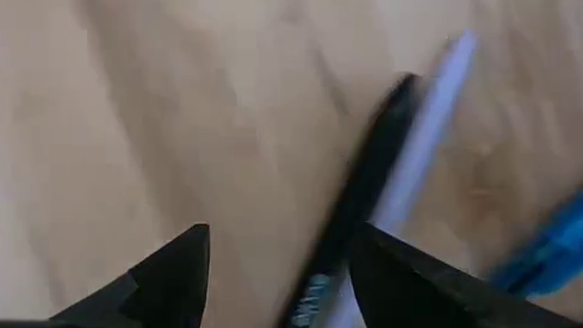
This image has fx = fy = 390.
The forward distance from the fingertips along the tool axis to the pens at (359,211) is 1.2 centimeters.
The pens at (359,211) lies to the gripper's right.
